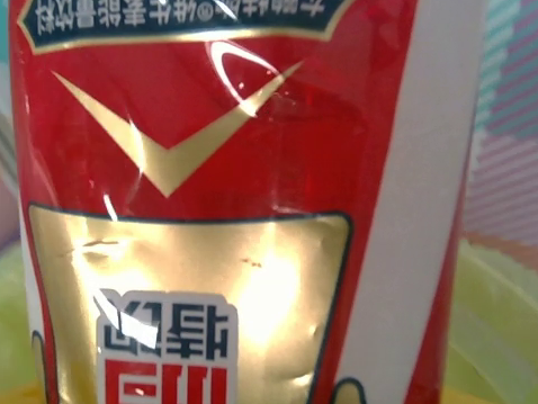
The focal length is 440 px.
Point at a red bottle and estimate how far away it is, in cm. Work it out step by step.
Pixel: (243, 123)
Edges: (23, 221), (457, 221)
Span in the image = 457 - 23 = 434 px
Actual span ~ 5.8 cm
Distance from the camera = focal length * actual span / span in the image = 440 * 5.8 / 434 = 5.9 cm
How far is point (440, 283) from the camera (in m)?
0.057
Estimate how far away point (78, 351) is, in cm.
5.9
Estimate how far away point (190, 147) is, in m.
0.056
